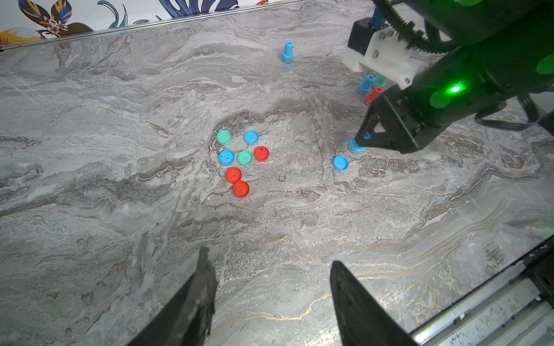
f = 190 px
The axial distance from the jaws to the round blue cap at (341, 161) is 10.0 in.
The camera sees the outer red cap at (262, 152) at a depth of 13.7 in.
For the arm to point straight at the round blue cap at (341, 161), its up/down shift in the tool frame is 2.7 in down.
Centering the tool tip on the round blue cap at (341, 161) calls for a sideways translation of 4.9 in to the right.
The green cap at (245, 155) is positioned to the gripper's left.
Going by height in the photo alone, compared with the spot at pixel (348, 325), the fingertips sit higher.
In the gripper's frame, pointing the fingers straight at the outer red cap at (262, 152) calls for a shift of 0.7 in to the left and 2.1 in down.
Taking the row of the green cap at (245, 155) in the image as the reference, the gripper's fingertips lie below it.
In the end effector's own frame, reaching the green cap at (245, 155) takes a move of 1.9 in to the left, 2.2 in down and 9.8 in forward.
